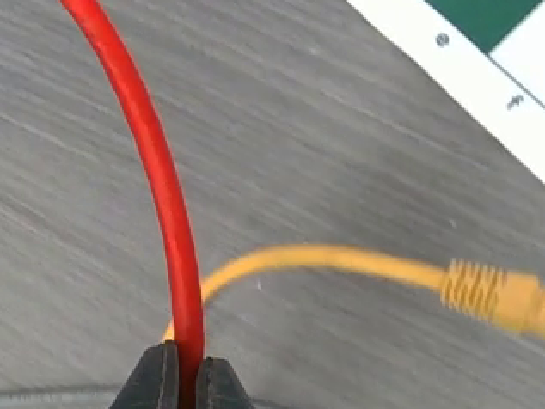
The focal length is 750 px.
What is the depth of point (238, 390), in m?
0.121
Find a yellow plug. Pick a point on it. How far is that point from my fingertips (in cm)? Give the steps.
Where the fingertips would meet: at (188, 372), depth ≈ 14.9 cm
Yellow plug: at (496, 294), depth ≈ 18.7 cm
Ahead = object depth − fingertip depth = 18.7 − 14.9 = 3.8 cm
Right of the fingertips ≈ 7.7 cm
Down from the fingertips ≈ -1.5 cm
Distance = √(ahead² + right² + down²) = √(3.8² + 7.7² + (-1.5)²) = 8.7 cm
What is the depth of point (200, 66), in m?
0.306
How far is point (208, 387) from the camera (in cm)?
12.1
